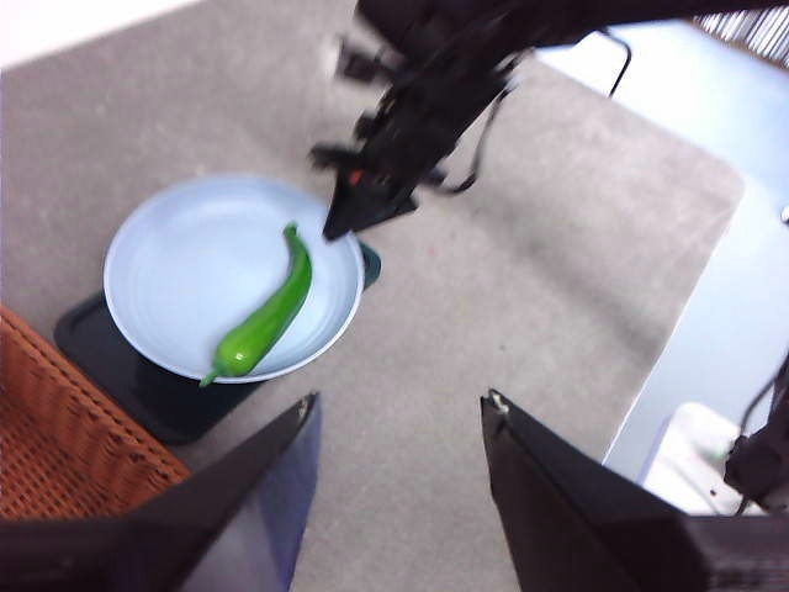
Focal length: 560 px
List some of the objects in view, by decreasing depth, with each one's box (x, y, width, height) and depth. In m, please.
- white plate: [104, 176, 260, 206]; 0.502 m
- black tray: [54, 244, 327, 201]; 0.445 m
- green chili pepper: [200, 223, 112, 164]; 0.430 m
- brown wicker basket: [0, 305, 189, 215]; 0.405 m

